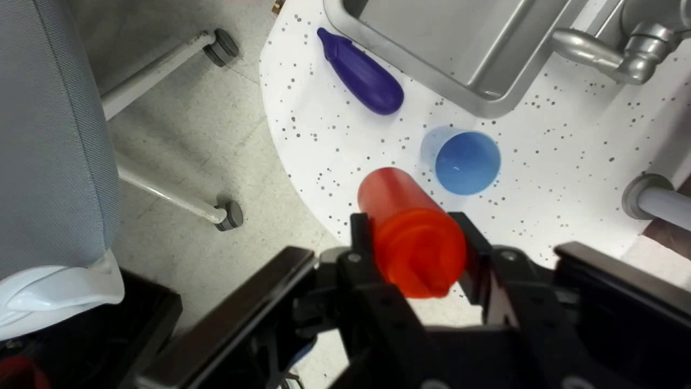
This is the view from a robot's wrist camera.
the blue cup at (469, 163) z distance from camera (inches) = 11.1
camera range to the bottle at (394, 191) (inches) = 6.6
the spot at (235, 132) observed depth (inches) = 34.5
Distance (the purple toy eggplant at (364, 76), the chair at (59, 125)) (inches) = 14.0
